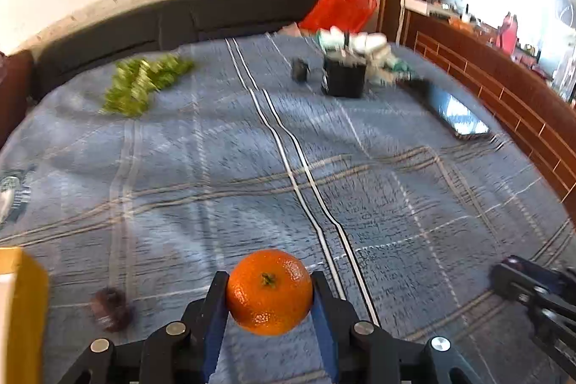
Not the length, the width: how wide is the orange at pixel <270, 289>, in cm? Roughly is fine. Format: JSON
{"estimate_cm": 3}

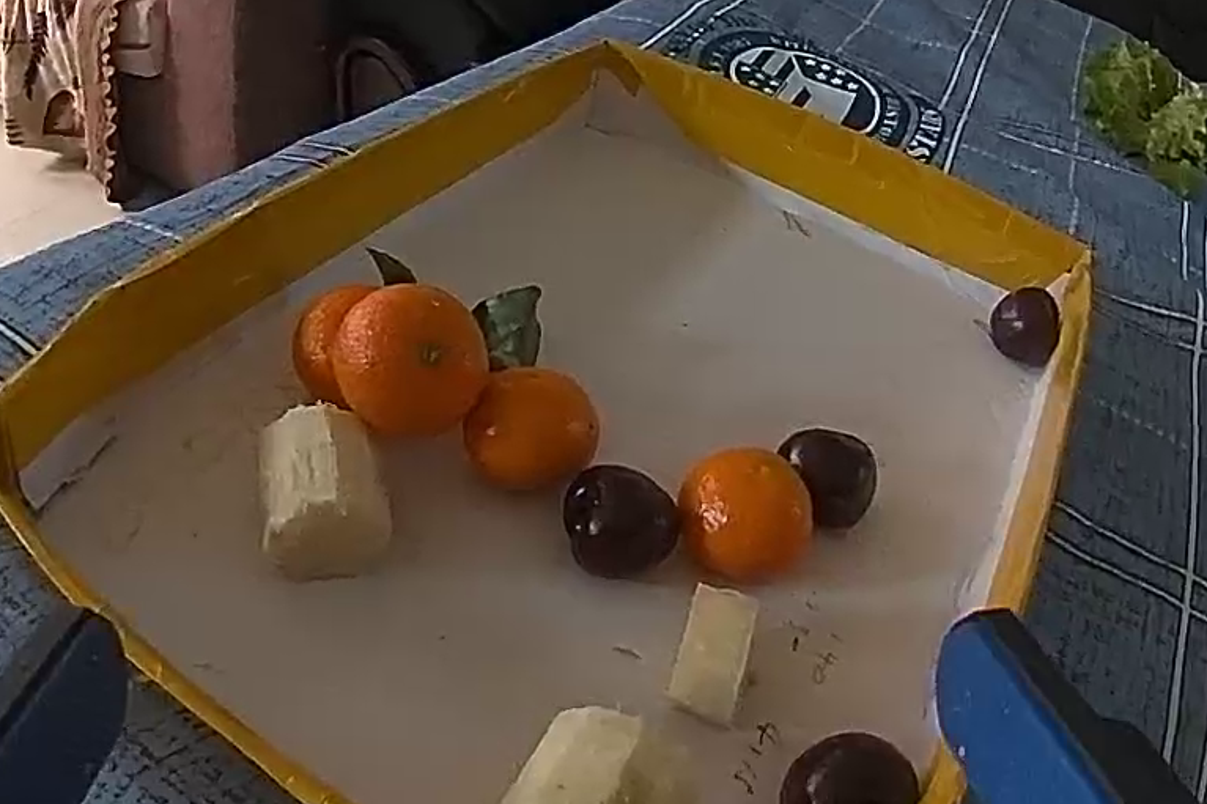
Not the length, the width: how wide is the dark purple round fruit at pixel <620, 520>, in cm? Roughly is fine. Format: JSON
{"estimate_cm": 3}

